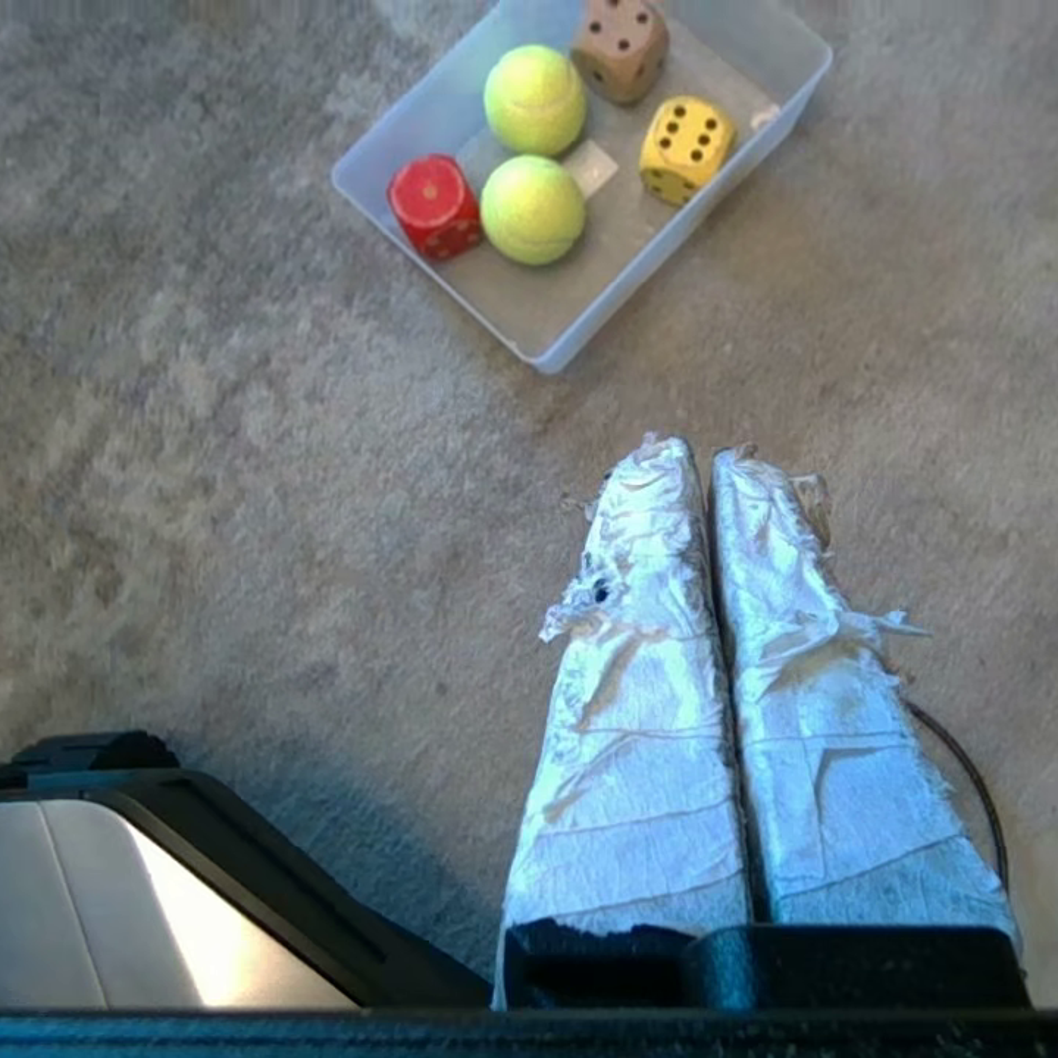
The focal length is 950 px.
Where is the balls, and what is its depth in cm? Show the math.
Position in the image: (534, 100)
Endpoints: (484, 92), (587, 108)
Apparent size = √((587 − 484)² + (108 − 92)²) = 104 px
True size ≈ 6.6 cm
Distance from the camera = focal length × true size ÷ apparent size = 950 × 6.6 ÷ 104 = 60.3 cm
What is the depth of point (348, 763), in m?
0.617
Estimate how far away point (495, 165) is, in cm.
62.9
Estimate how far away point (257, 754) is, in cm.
62.0
